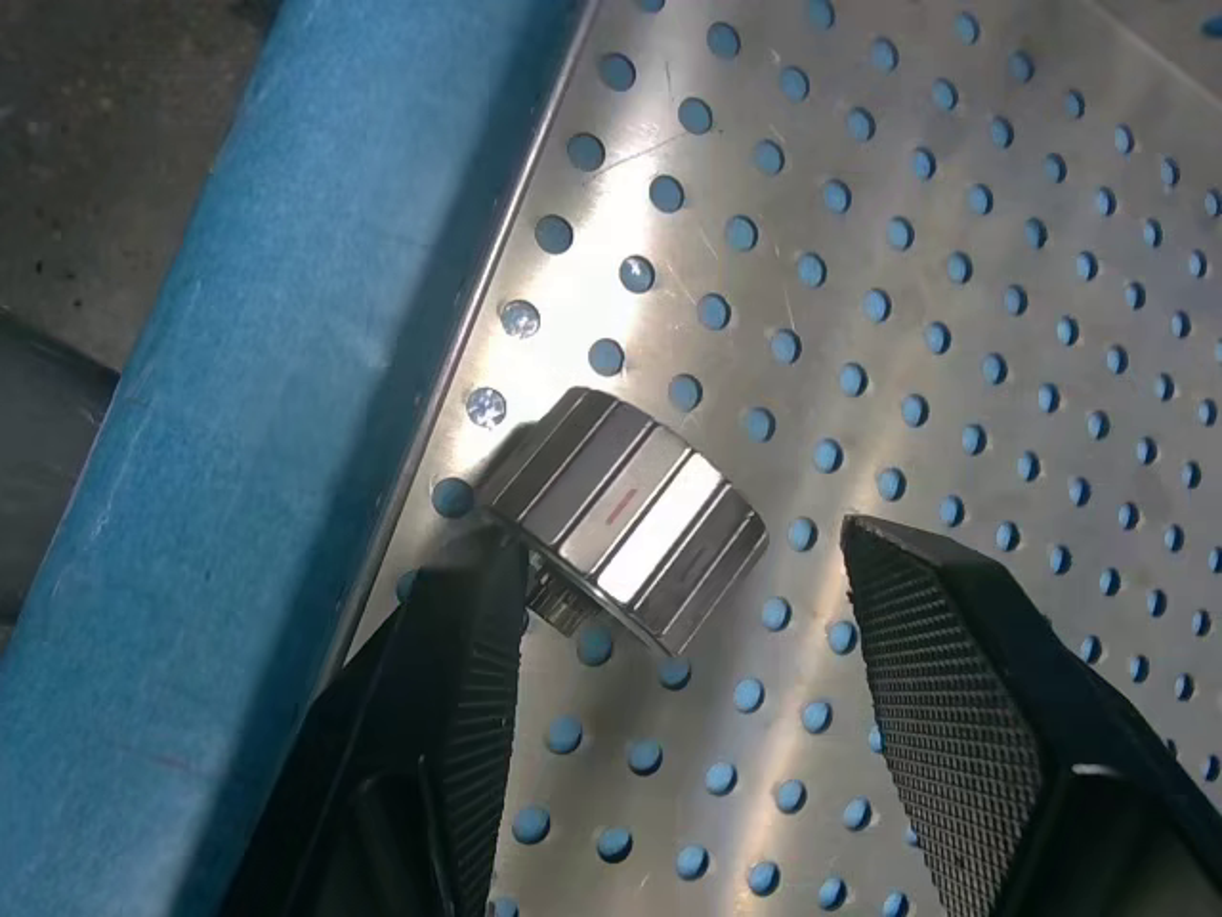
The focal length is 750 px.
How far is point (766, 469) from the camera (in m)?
0.15
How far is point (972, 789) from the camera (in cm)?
6.9
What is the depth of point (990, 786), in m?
0.07
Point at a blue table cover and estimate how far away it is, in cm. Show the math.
Pixel: (249, 383)
Endpoints: (119, 386), (384, 499)
Size in the image = sqrt((384 - 119)**2 + (499 - 386)**2) = 288 px
True size ~ 4.1 cm
Distance = focal length * true size / size in the image = 750 * 4.1 / 288 = 10.7 cm
